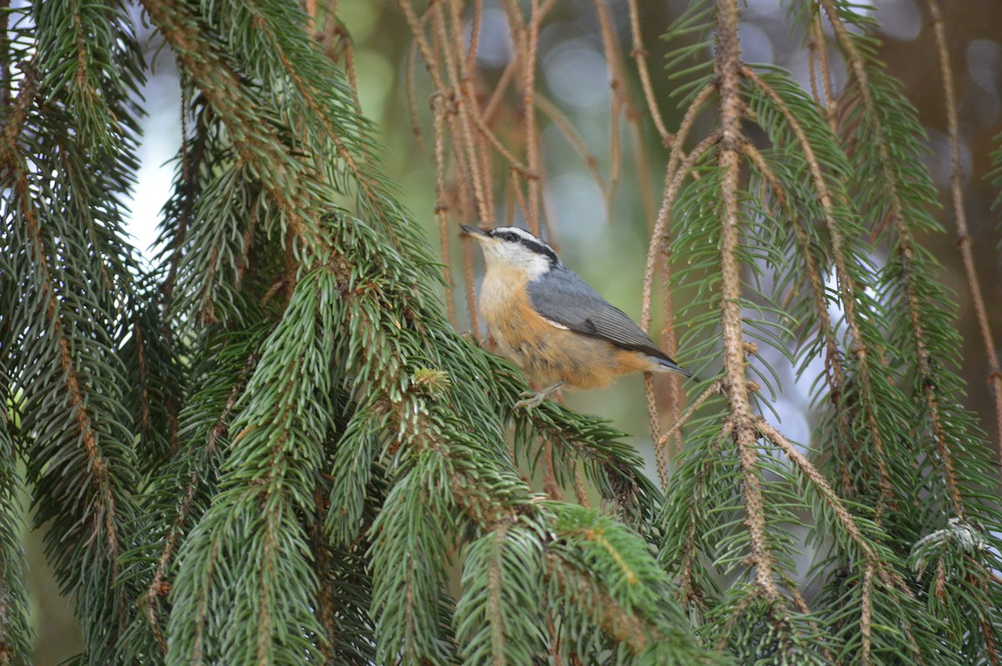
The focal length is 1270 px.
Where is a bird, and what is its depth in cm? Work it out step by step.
Position in the image: (556, 319)
Opposite edges: (460, 226), (690, 376)
Size in the image = sqrt((690 - 460)^2 + (376 - 226)^2) = 275 px
Actual size: about 11.0 cm
Distance from the camera = focal length * actual size / size in the image = 1270 * 11.0 / 275 = 50.8 cm
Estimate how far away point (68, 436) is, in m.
0.34
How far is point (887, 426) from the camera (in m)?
0.36
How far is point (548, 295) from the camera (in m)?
0.51
